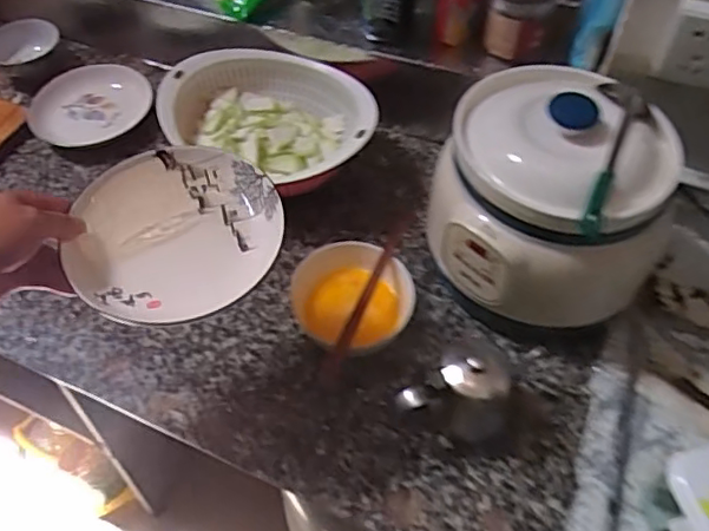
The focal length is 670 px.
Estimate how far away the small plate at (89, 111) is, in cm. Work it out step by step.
Edge pixels: (27, 124), (151, 86)
Actual size ≈ 19.2 cm
Apparent size = sqrt((151 - 27)^2 + (124 - 86)^2) = 130 px
Distance from the camera = focal length * actual size / apparent size = 670 * 19.2 / 130 = 99.0 cm
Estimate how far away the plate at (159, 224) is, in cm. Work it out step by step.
Edge pixels: (60, 245), (281, 245)
Actual size ≈ 18.6 cm
Apparent size = 281 - 60 = 221 px
Distance from the camera = focal length * actual size / apparent size = 670 * 18.6 / 221 = 56.4 cm
